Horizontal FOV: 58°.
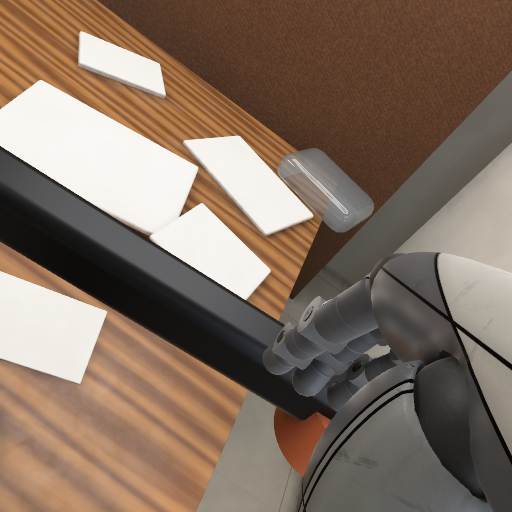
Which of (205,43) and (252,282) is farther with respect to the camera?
(205,43)

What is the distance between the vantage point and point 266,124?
1.964m

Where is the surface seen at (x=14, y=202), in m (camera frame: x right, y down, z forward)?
(-0.148, -0.033, 0.282)

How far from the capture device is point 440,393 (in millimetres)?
78

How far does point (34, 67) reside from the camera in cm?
128.0

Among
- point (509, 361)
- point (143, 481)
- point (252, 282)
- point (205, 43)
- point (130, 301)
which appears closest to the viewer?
point (509, 361)

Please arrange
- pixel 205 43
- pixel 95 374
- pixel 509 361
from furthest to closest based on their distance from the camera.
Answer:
pixel 205 43 → pixel 95 374 → pixel 509 361

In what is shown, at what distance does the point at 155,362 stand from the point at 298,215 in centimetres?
75.5

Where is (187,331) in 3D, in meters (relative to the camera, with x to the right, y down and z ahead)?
(-0.045, 0.050, 0.305)

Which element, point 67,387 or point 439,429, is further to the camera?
point 67,387

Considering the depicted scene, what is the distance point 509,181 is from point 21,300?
5.166 ft

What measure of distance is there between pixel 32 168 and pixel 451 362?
0.297 meters

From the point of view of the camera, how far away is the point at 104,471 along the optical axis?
70.0 centimetres

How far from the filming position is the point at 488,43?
1572 millimetres

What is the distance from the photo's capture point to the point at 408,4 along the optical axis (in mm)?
1586

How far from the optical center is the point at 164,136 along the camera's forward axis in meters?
1.395

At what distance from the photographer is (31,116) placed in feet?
3.651

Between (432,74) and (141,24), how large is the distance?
1.180 meters

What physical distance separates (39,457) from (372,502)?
2.367 ft

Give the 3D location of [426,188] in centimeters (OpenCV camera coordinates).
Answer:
(86.1, -34.1, 232.5)

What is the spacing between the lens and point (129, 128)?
132.6 cm

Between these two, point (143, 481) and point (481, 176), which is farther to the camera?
point (481, 176)

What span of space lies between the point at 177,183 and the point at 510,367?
1219 mm
